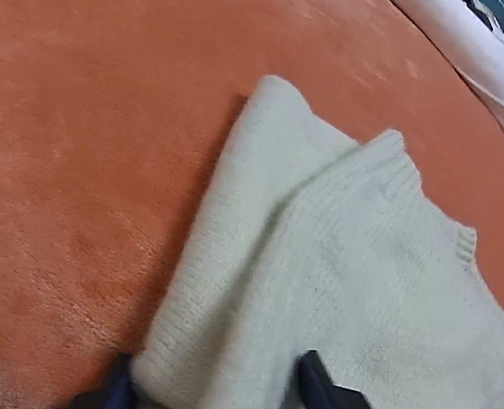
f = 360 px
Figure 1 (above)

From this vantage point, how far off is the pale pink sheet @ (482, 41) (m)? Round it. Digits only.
0.82

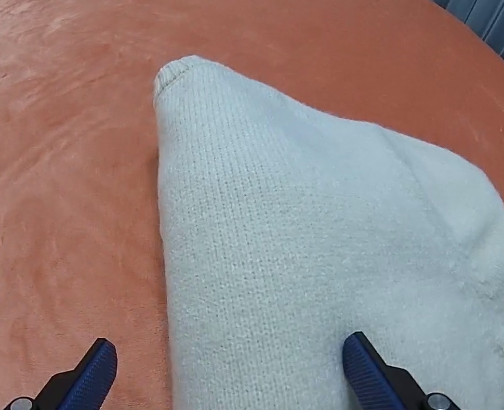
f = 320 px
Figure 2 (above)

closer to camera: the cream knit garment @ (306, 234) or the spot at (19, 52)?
cream knit garment @ (306, 234)

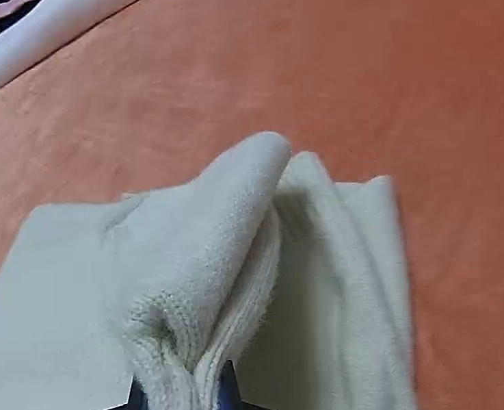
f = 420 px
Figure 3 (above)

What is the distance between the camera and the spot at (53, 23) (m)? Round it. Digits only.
0.94

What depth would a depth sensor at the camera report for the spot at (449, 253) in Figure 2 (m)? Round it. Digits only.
0.17

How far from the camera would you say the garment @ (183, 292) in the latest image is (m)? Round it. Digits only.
0.12

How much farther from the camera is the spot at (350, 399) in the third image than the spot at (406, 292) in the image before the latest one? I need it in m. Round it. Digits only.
0.03

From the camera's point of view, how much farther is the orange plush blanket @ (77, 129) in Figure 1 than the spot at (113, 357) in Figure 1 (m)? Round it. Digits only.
0.03

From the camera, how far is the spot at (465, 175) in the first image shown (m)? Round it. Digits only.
0.42

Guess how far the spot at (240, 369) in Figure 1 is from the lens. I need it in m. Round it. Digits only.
0.10

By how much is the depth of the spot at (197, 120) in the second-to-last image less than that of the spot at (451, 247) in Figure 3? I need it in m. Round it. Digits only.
0.07

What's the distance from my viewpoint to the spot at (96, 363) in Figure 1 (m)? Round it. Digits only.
0.10

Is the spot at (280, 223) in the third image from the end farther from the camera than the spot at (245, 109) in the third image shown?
No

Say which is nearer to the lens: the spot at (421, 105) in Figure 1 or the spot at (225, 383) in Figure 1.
spot at (225, 383) in Figure 1

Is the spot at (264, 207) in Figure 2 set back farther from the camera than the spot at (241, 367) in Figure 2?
Yes

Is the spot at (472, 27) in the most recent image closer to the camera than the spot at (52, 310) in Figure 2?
No

